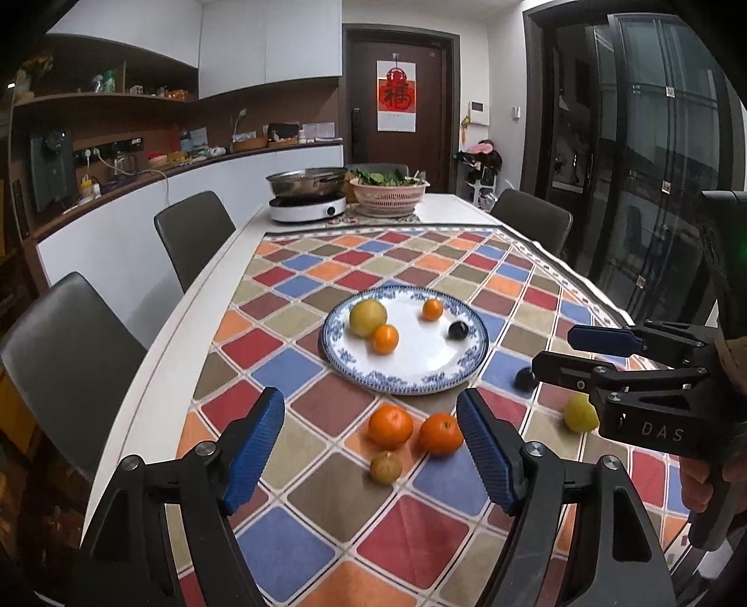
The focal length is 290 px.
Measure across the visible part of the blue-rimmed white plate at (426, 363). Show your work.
Actual size ≈ 21.7 cm
Edges: (320, 337), (488, 342)
Size in pixels = √((488 - 320)² + (342 - 337)²) = 168 px
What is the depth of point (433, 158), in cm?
221.7
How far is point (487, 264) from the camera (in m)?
0.58
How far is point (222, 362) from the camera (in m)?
0.34
